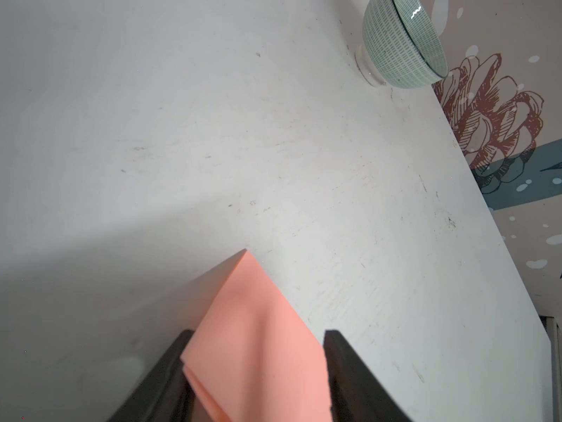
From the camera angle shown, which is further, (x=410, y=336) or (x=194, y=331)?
(x=410, y=336)

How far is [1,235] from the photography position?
0.224 feet

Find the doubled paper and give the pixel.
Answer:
(257, 293)

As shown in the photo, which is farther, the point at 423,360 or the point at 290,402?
the point at 423,360

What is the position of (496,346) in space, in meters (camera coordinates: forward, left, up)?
(0.298, -0.247, -0.146)

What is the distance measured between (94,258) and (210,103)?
0.303 ft

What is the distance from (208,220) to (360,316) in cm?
12.0

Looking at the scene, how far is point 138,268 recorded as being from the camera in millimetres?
90

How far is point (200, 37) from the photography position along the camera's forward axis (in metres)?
0.139

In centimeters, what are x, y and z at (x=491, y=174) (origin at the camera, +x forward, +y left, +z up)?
(49.6, -40.8, 6.7)

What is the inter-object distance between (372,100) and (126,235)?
274 millimetres

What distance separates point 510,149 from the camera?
46.7 centimetres

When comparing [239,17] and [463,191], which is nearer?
[239,17]

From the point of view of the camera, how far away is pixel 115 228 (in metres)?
0.088

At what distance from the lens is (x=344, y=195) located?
0.621ft

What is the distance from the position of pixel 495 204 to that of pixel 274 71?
55.0cm

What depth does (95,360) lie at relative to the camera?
0.076 meters

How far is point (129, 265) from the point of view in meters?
0.088
